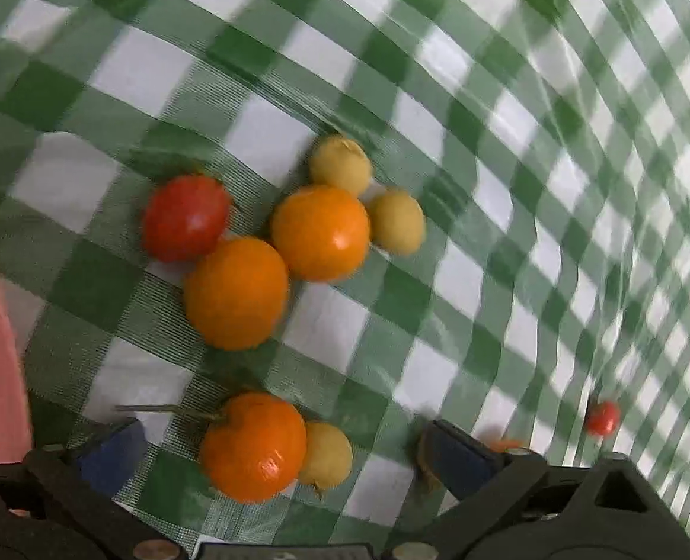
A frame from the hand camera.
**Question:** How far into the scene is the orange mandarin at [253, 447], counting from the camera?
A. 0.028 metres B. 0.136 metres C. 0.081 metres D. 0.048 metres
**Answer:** B.

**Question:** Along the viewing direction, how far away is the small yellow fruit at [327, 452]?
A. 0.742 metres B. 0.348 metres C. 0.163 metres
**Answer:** C.

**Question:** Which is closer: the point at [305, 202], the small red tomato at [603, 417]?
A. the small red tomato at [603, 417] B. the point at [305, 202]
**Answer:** B.

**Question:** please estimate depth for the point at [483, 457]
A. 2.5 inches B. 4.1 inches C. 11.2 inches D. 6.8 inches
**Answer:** B.

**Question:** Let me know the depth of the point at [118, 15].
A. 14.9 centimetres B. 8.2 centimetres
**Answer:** A.

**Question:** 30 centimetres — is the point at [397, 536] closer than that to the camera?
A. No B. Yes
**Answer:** B.

